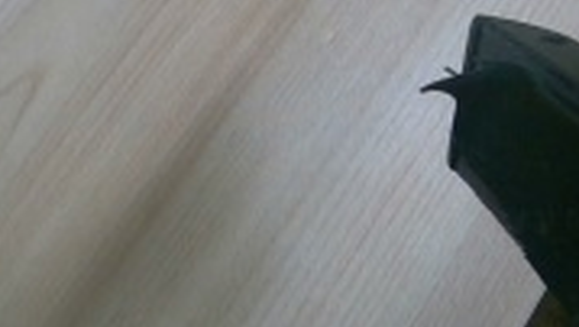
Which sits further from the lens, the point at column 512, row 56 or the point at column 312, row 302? The point at column 312, row 302
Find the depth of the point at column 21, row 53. 16 cm
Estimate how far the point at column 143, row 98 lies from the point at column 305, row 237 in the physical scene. 5 cm
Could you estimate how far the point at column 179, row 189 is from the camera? 16 cm
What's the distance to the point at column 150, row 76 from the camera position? 16 cm
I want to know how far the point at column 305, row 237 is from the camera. 17 cm
